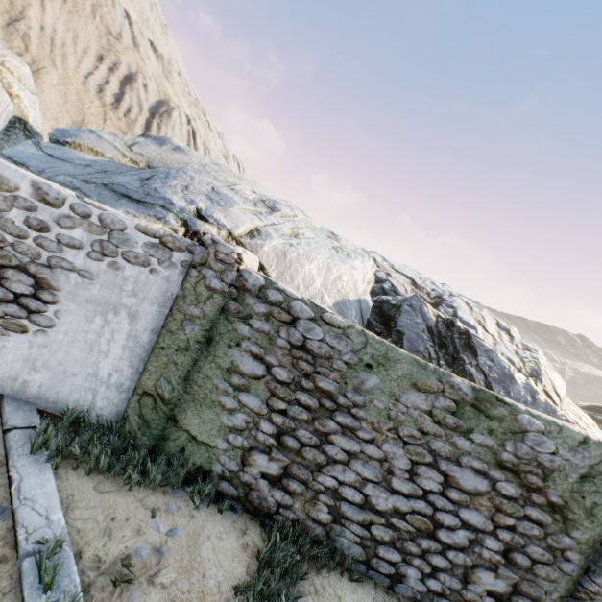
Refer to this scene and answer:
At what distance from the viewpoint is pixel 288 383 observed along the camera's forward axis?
4142 millimetres

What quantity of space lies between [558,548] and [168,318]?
19.2ft

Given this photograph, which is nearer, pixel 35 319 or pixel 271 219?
pixel 35 319

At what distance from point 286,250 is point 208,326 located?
2.73m

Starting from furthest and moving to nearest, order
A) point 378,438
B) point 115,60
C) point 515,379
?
point 115,60, point 515,379, point 378,438

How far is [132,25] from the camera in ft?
119

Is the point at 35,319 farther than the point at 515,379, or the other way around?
the point at 515,379

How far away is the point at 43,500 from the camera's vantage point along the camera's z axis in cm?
312

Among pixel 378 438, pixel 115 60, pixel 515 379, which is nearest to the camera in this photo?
pixel 378 438

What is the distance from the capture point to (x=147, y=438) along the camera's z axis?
4255 mm

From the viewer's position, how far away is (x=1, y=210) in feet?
12.7

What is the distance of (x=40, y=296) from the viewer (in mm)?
4077

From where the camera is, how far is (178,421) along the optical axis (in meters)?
4.28

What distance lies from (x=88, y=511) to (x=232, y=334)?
2.42 meters

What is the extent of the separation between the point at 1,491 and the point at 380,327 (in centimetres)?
680

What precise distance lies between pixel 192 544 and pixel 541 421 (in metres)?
4.43

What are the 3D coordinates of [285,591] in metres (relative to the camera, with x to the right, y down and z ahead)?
(-0.17, 3.25, 3.44)

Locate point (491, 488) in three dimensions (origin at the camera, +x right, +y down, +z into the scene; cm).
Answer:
(244, 240, 396)

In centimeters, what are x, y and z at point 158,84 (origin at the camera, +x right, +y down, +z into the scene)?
(-1550, -2367, 3338)

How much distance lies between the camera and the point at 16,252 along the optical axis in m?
3.97

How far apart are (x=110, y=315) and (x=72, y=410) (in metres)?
1.40

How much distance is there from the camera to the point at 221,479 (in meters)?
4.25

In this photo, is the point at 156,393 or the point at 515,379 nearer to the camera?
the point at 156,393
